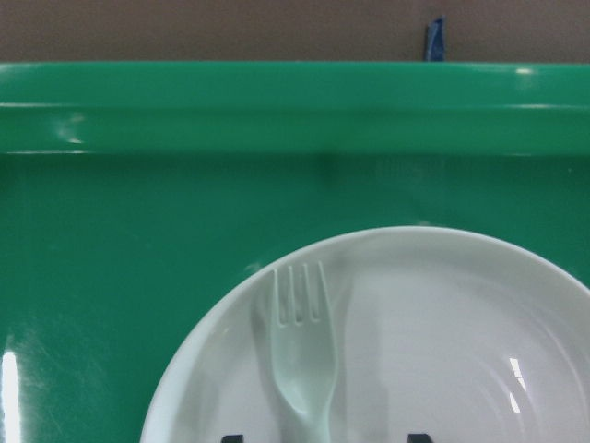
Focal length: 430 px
So how far away from us is point 347,271 in this picture? Answer in a sentence. -> It's roughly 15.4 cm from the lens.
Tell me the distance from the viewpoint to point 176,308. Tell me briefly. -> About 16.4 cm from the camera.
What's the distance to point 156,281 from the camera position? Tell me briefly. -> Around 16.3 cm.
